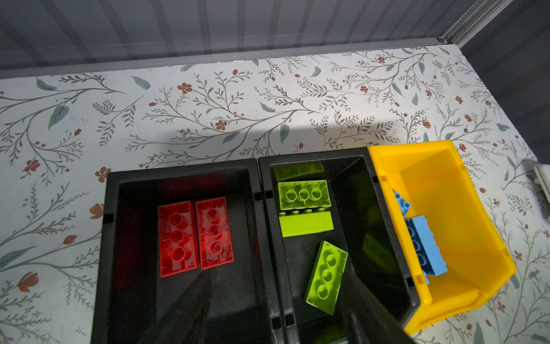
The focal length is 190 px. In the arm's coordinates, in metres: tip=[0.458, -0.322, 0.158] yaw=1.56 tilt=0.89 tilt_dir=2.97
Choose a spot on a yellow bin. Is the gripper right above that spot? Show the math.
Yellow bin: at (430, 166)
Spot straight below the gripper: (260, 273)
Error right in the image ≈ 0.216 m
Error up in the image ≈ 0.109 m
Image right, in the arm's axes = (cos(yaw), sin(yaw)) = (cos(1.56), sin(1.56)) = (0.011, 1.000)
Image up, in the arm's axes = (-sin(yaw), cos(yaw)) = (-1.000, 0.011)
Move = error right · image right + error up · image up = 0.216 · (0.011, 1.000) + 0.109 · (-1.000, 0.011) = (-0.107, 0.217) m
Goal = tip + move = (0.458, -0.322) + (-0.107, 0.217) = (0.351, -0.105) m
Length of the move = √((-0.107)² + 0.217²) = 0.242 m
Lined up (within 0.02 m)? 0.242 ≥ 0.02, so no
